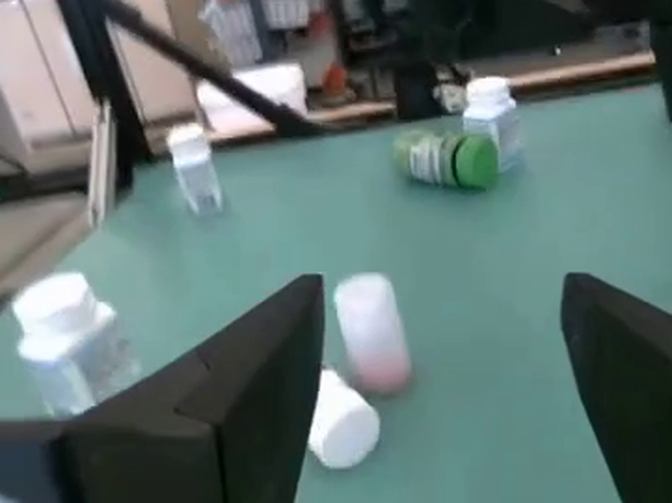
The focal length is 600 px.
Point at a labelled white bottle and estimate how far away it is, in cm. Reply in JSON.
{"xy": [367, 304], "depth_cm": 30.8}
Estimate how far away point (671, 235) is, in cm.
41.9
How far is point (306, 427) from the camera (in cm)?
9.0
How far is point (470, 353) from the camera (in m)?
0.349
